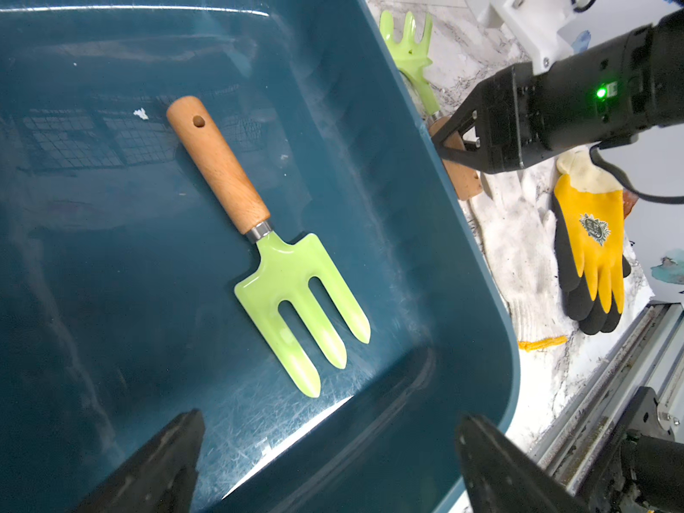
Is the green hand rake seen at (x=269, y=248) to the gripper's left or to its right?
The green hand rake seen at (x=269, y=248) lies to the gripper's left.
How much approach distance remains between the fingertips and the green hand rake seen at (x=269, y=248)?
Moving straight along its axis, the tool tip reaches the level of the green hand rake seen at (x=269, y=248) after 0.118 metres.
